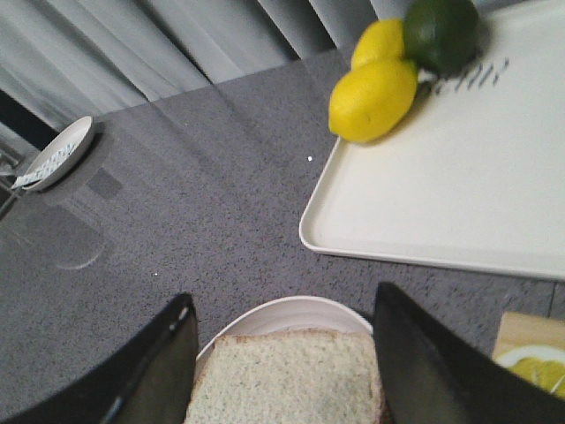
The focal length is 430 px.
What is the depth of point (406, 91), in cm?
39.2
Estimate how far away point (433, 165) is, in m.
0.364
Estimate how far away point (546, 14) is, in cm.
39.4
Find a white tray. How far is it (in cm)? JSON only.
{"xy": [462, 189], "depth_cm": 33.3}
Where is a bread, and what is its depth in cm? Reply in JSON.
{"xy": [301, 375], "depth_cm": 26.4}
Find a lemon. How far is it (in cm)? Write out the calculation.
Location: (373, 94)
Opposite edges: (330, 100), (412, 100)
Span in pixels = 412 - 330 = 82 px
Physical span ≈ 7.5 cm
Distance from the camera = focal length * physical span / span in pixels = 430 * 7.5 / 82 = 39.3 cm
